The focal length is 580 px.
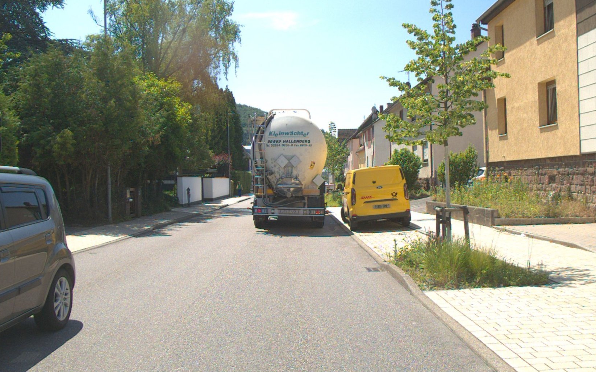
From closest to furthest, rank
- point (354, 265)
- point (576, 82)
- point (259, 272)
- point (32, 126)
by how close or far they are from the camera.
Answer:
1. point (259, 272)
2. point (354, 265)
3. point (576, 82)
4. point (32, 126)

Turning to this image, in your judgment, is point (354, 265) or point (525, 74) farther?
point (525, 74)

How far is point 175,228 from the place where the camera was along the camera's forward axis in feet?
67.1

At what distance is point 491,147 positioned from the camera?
80.8 feet

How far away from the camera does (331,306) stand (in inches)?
294

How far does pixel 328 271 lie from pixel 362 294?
2.15 metres

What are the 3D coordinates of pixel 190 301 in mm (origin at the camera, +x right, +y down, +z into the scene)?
(-1418, 1454, 7710)

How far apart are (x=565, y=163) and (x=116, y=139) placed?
47.4 feet

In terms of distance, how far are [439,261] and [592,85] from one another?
10.1 meters

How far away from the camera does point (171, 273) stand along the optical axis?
33.0 ft

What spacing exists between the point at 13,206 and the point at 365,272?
618 centimetres

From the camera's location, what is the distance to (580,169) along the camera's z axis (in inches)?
671

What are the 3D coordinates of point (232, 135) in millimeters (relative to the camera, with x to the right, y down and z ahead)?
(-8159, -6059, 73135)

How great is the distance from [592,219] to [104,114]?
15307 millimetres

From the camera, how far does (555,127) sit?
18.5 m

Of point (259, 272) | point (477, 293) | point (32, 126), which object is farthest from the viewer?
point (32, 126)

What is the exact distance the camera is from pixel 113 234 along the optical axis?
1761cm

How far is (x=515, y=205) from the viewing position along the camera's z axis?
17108 millimetres

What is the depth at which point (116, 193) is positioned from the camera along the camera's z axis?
23.0 m

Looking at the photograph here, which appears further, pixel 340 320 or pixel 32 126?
pixel 32 126

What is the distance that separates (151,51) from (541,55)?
2165cm

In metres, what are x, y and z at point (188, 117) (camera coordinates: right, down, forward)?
(-5.16, -3.07, 27.49)

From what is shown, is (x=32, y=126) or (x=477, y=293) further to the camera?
(x=32, y=126)
